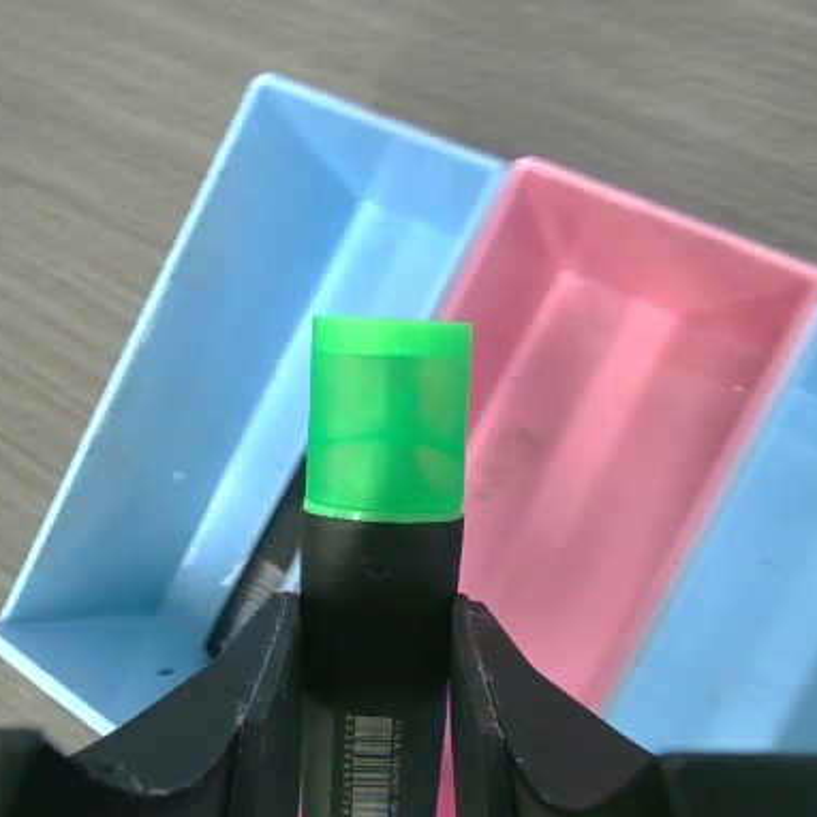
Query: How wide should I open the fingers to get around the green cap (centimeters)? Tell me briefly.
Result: My estimate is 2.5 cm.
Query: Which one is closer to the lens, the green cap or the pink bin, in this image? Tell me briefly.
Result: The nearer one is the green cap.
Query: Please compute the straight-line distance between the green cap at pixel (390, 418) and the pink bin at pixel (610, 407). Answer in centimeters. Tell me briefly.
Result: Roughly 13.8 cm.
